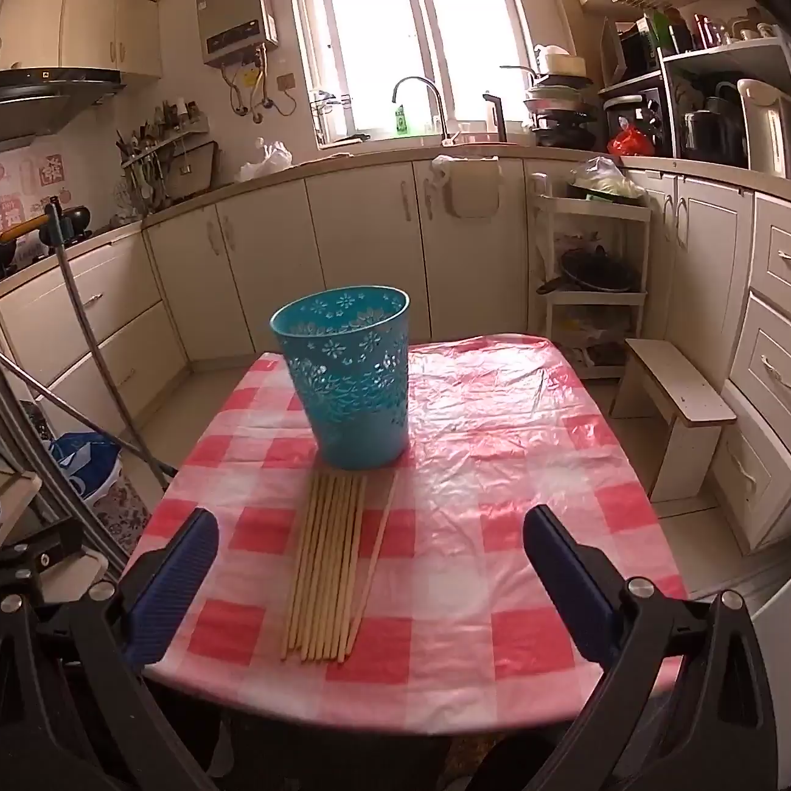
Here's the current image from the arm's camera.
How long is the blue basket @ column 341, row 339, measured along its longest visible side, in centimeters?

19 centimeters

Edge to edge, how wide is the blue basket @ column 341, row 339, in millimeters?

108 millimeters

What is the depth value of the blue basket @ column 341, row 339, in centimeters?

29 centimeters

